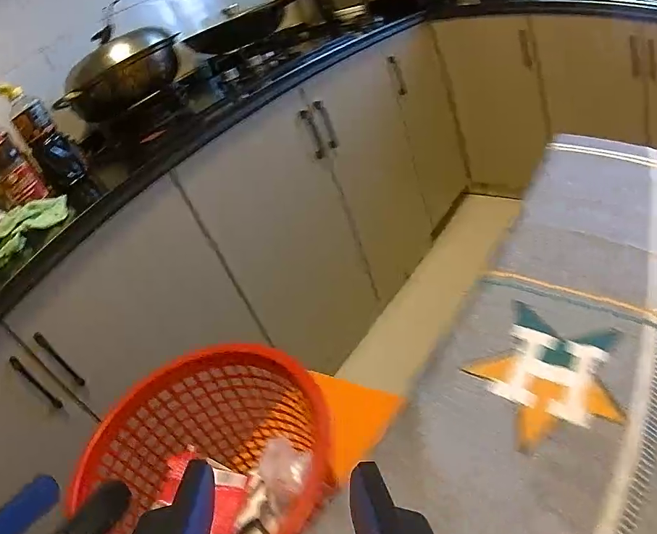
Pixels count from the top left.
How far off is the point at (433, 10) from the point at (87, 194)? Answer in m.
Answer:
Around 1.287 meters.
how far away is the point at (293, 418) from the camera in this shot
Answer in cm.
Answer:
The depth is 33.6 centimeters.
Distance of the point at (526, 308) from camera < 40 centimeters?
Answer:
yep
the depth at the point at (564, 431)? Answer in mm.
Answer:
The camera is 203 millimeters from the point at (564, 431).
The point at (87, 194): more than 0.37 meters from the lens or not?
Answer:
yep
